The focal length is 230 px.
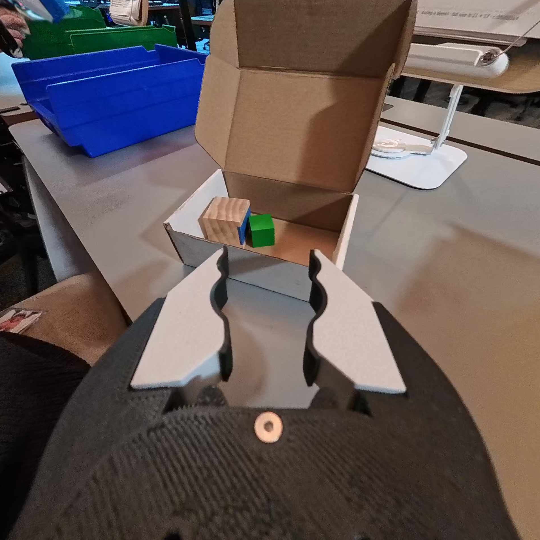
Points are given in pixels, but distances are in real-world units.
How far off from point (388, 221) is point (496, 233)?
12.0cm

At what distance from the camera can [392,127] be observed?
1.532 ft

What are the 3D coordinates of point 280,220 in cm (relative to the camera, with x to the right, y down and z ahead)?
(1.3, -6.2, 28.4)

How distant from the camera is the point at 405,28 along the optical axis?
17.2cm

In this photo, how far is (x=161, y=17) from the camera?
309.6 centimetres

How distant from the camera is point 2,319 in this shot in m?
0.30

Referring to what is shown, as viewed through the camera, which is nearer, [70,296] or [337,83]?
[337,83]

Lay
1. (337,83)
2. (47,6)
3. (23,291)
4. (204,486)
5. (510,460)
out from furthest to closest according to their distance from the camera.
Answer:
(23,291)
(47,6)
(337,83)
(510,460)
(204,486)

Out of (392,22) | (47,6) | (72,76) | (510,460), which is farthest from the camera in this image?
(72,76)

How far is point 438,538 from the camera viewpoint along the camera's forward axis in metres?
0.04

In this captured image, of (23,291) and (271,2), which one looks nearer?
(271,2)

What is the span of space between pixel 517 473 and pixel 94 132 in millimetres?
602

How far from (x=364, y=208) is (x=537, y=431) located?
24.5 cm

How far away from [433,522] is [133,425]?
0.202 ft

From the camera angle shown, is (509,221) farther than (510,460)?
Yes

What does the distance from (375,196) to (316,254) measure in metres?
0.25

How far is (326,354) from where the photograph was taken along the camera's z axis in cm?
7.0

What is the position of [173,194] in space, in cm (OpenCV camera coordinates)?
(-13.7, -10.7, 32.4)

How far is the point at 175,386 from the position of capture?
0.06 metres

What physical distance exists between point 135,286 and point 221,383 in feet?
0.43

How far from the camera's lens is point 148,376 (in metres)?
0.06

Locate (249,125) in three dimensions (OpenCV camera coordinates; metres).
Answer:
(-0.022, -0.156, 0.245)

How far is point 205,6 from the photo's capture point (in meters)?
3.75
